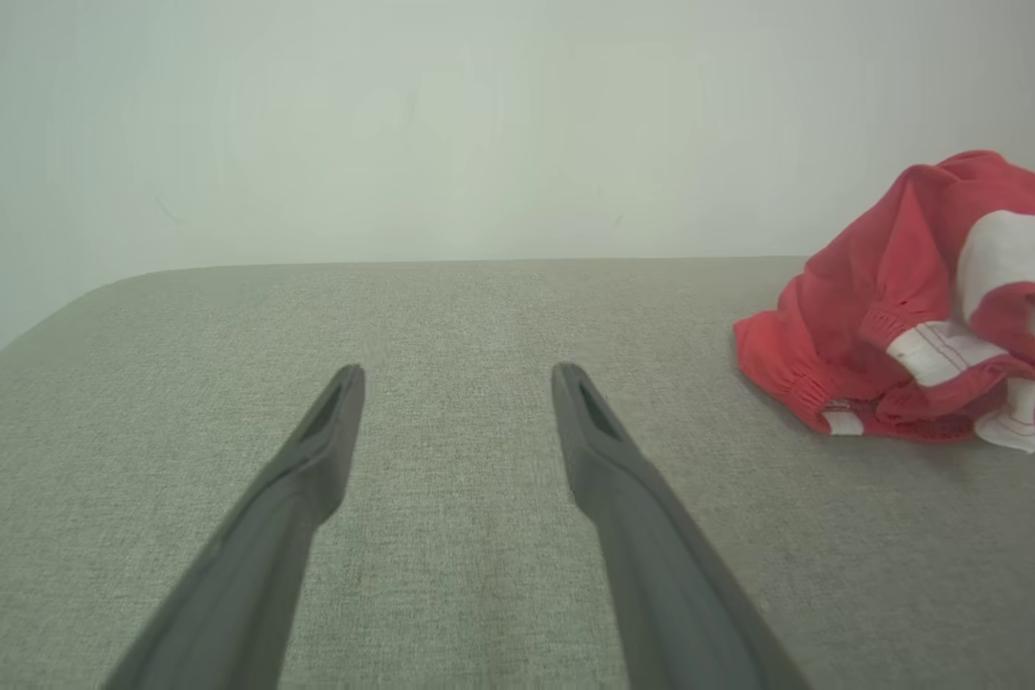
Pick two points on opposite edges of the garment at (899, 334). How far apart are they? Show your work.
Real span ≈ 13.4 cm
Opposite edges: (899, 177), (899, 436)
Apparent span = 436 − 177 = 259 px
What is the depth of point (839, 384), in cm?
23.7
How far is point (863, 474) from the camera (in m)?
0.222
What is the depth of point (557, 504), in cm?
21.1
